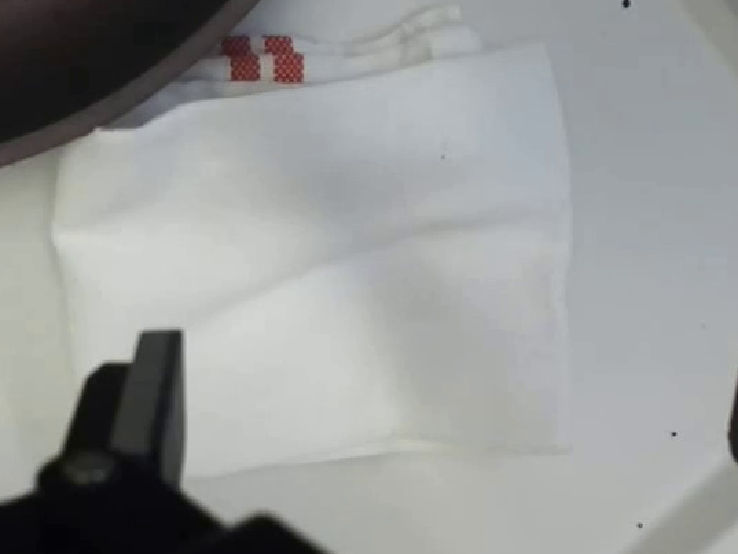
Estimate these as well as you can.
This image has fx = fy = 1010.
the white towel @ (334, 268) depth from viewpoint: 35 centimetres
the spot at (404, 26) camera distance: 35 centimetres
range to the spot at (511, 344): 38 centimetres
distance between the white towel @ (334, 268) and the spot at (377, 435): 7 centimetres
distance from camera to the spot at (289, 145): 33 centimetres
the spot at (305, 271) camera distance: 35 centimetres
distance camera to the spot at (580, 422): 40 centimetres
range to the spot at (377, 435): 38 centimetres
